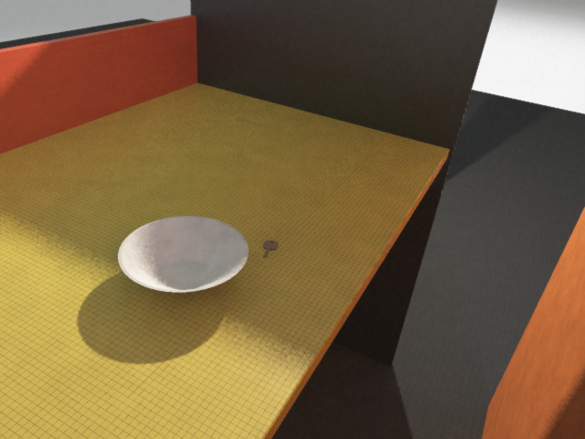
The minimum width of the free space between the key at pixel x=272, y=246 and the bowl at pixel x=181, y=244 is 2.3 inches.
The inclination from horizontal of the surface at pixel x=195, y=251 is 41°.
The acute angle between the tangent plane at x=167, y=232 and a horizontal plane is 41°.
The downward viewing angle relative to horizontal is 32°.
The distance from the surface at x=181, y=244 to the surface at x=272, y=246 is 5.9 inches.
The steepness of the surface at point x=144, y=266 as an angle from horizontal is 41°.
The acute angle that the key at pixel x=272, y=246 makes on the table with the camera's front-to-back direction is 12°.
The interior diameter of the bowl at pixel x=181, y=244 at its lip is 7.0 inches.
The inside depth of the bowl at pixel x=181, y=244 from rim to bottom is 1.8 inches.
